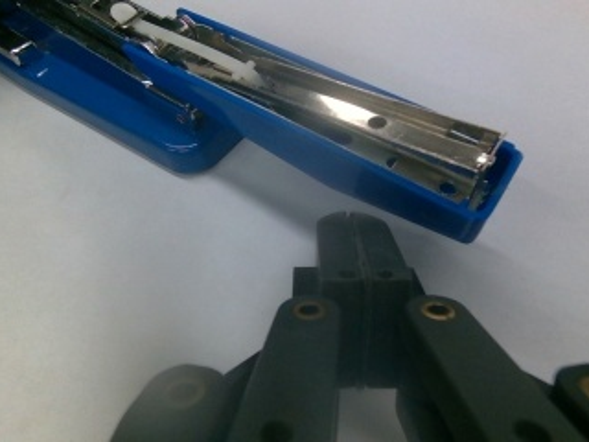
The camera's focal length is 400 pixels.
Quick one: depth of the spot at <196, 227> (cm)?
About 12.3 cm
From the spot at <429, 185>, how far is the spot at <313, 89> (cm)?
About 3.9 cm
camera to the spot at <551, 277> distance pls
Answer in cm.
About 10.8 cm
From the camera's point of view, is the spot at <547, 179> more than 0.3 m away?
No
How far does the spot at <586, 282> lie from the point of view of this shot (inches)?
About 4.2 in
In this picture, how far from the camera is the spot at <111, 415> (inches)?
About 3.8 in
